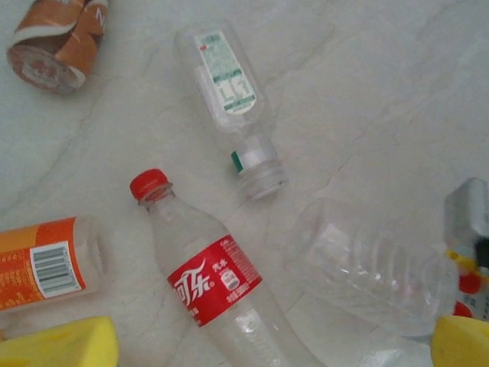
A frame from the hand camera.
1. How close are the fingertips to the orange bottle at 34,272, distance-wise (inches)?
8.5 inches
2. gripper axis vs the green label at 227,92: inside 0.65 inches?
no
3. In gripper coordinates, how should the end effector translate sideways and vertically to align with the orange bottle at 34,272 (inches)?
6.2 inches left / 3.1 inches down
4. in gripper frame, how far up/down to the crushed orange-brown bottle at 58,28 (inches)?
2.6 inches up
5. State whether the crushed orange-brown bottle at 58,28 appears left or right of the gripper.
left
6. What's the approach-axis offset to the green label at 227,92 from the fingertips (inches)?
10.1 inches
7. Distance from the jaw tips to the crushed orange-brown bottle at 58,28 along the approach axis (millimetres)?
260 millimetres
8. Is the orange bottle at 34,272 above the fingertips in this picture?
yes
